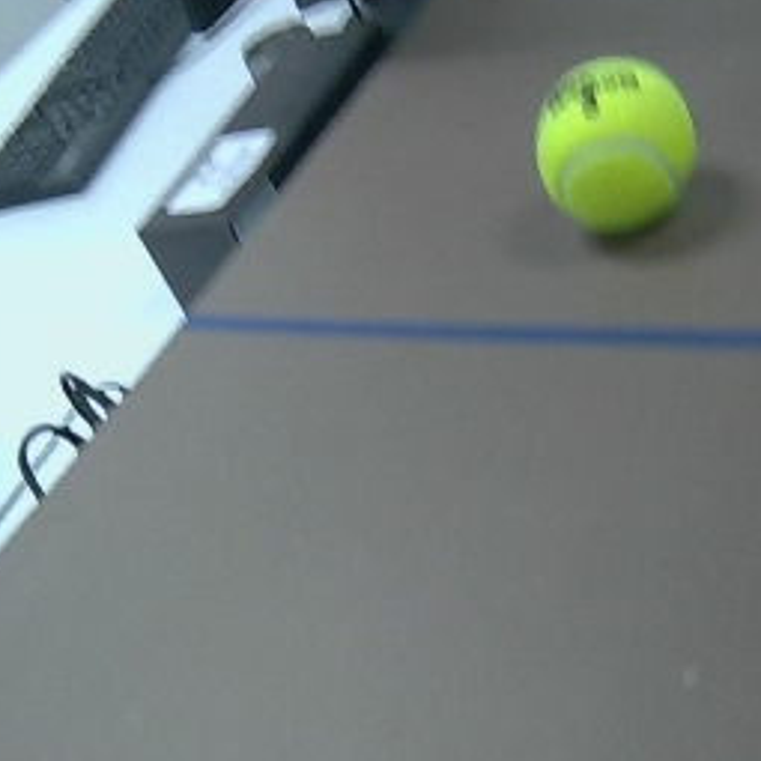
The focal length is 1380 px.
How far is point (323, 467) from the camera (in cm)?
59.9
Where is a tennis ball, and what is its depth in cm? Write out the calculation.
Pixel: (616, 147)
Edge pixels: (616, 58), (616, 231)
Span in pixels = 231 - 58 = 173 px
Physical span ≈ 7.3 cm
Depth = focal length · physical span / span in pixels = 1380 · 7.3 / 173 = 58.2 cm
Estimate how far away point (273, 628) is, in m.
0.539
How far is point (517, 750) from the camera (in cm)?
45.2
